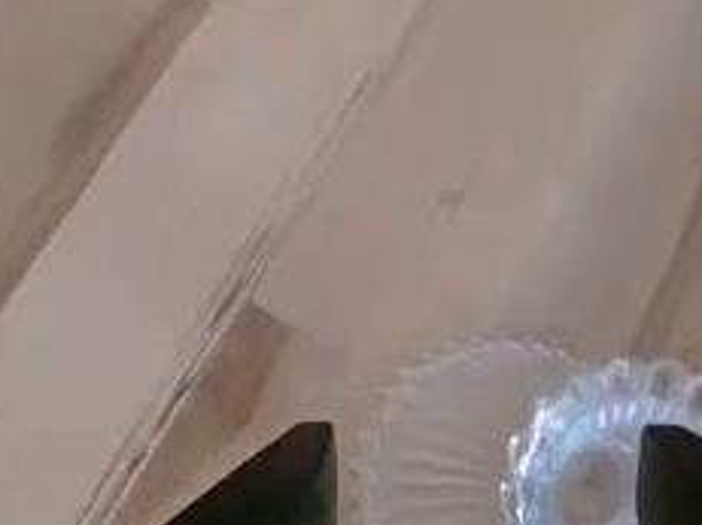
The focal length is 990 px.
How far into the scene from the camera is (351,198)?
0.23 metres

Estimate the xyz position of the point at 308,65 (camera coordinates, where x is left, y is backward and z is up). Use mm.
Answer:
(9, -234, 46)

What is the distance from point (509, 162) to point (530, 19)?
3.7 centimetres

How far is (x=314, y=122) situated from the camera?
0.23 meters

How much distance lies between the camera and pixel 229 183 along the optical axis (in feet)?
0.74

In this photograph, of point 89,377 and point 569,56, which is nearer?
point 89,377

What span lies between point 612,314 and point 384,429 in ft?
0.20

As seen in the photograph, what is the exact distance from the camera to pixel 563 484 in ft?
0.71

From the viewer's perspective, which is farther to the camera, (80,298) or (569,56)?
(569,56)

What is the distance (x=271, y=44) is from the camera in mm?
234

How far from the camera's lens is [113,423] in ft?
0.70

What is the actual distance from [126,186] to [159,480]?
65 mm

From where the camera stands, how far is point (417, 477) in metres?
0.22

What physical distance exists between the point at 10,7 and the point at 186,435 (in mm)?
106

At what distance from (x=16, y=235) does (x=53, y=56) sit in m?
0.04

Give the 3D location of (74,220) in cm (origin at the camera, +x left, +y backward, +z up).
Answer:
(6.0, -22.2, 0.9)

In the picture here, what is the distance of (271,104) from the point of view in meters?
0.23

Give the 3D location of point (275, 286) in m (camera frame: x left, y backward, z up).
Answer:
(0.016, -0.222, -0.006)

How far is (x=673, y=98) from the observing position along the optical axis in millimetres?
239

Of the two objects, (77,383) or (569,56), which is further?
(569,56)
